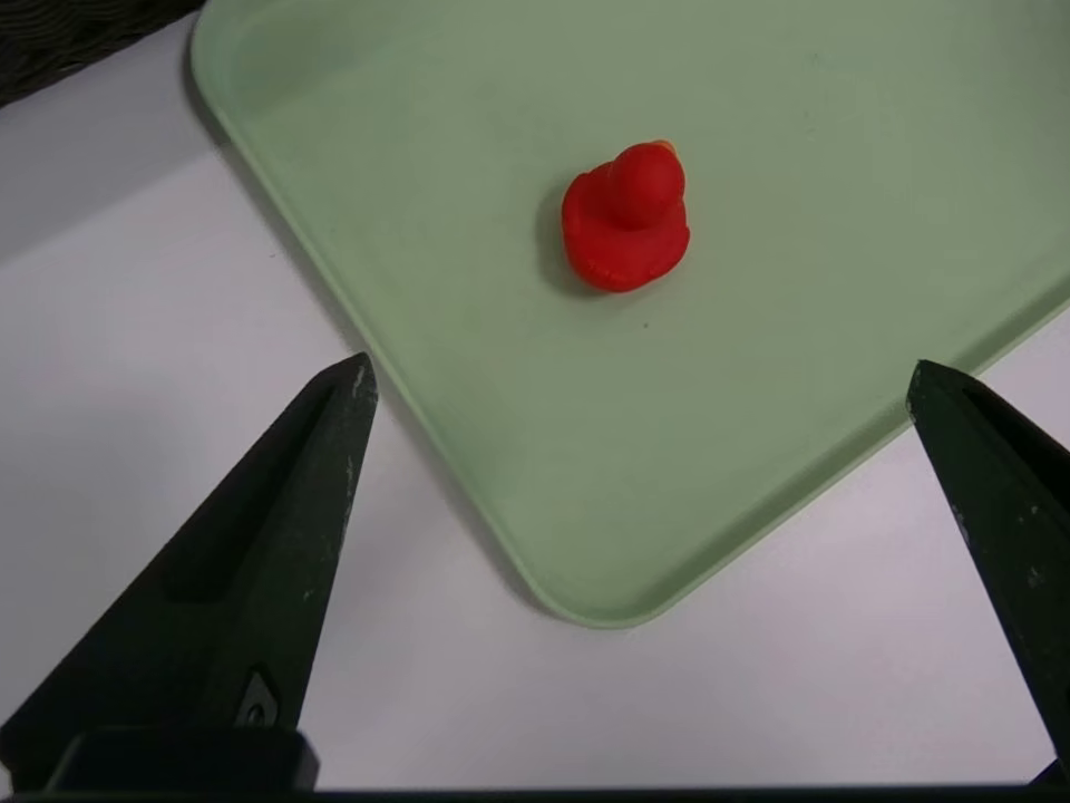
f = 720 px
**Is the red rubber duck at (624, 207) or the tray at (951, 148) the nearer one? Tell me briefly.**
The red rubber duck is closer.

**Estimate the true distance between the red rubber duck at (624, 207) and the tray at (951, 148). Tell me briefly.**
About 15.5 cm apart.

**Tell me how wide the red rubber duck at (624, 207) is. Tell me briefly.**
I'd estimate 4.3 cm.

